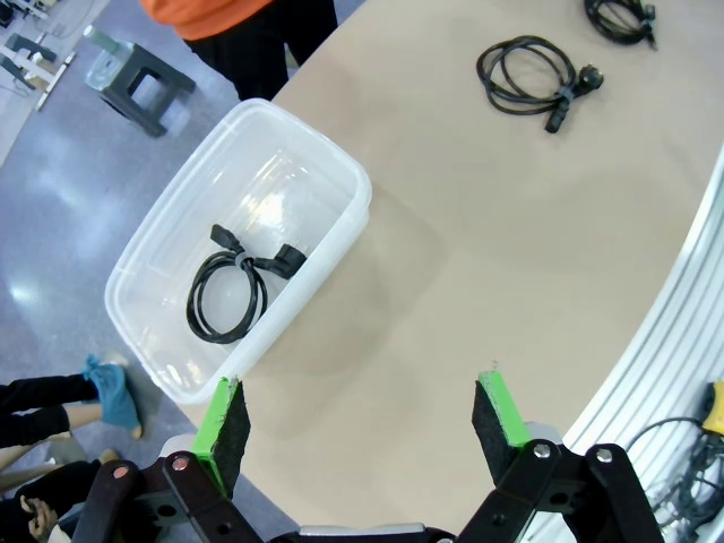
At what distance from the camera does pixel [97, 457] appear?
approx. 1.594 m
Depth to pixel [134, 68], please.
approx. 1.419 m
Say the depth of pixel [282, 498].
approx. 0.491 m
